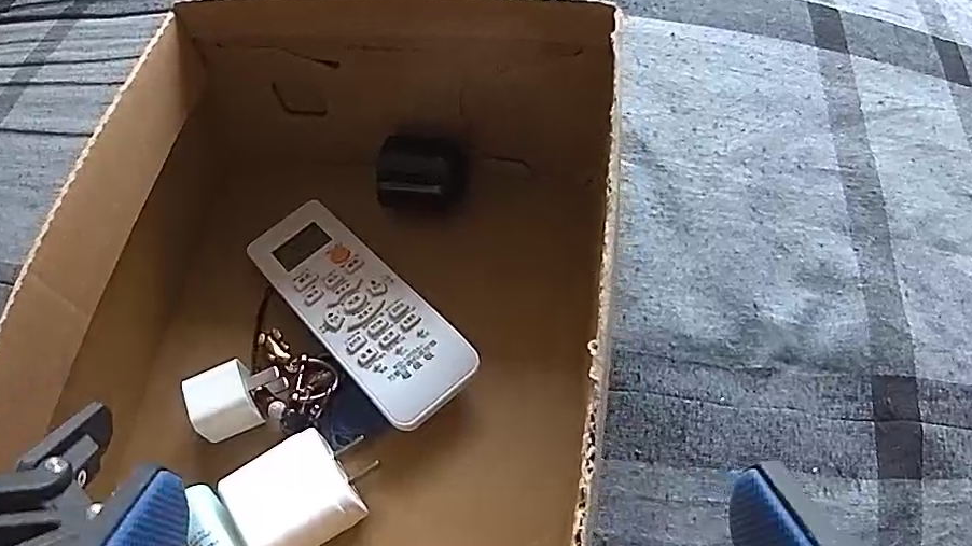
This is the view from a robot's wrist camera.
Query: Check whether the width of the white remote near (406, 358) is under 2 cm. Yes or no?
Result: No.
Query: Camera-to-white remote near (406, 358) range? (in centimetres) Answer in a sentence.
Result: The estimated depth of the white remote near (406, 358) from the camera is 28.2 cm.
